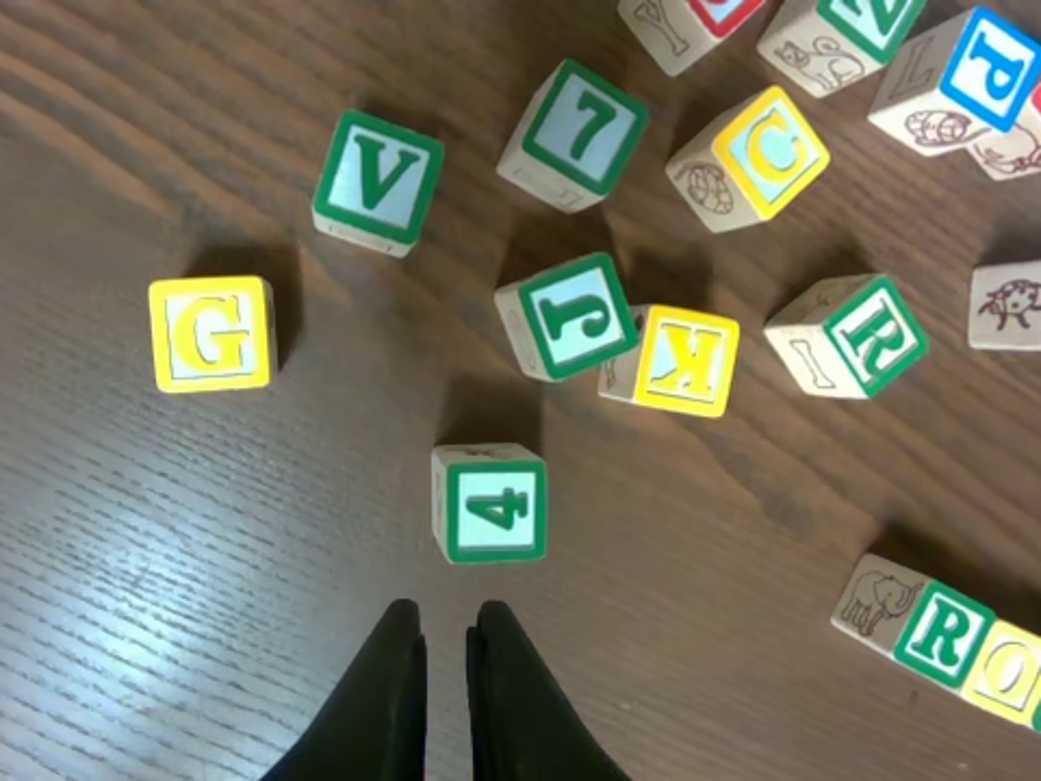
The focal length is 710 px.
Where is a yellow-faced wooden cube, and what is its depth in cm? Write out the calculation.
Location: (211, 313)
Edges: (152, 338), (271, 330)
Apparent size = sqrt((271 - 152)**2 + (338 - 330)**2) = 119 px
Actual size ~ 3.1 cm
Depth = focal length * actual size / apparent size = 710 * 3.1 / 119 = 18.5 cm
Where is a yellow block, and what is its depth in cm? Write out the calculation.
Location: (1016, 662)
Edges: (994, 712), (1029, 635)
Apparent size = sqrt((1029 - 994)**2 + (712 - 635)**2) = 85 px
Actual size ~ 2.9 cm
Depth = focal length * actual size / apparent size = 710 * 2.9 / 85 = 24.2 cm
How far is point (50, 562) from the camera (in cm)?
21.8
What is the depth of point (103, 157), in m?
0.21
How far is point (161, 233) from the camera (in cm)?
21.5
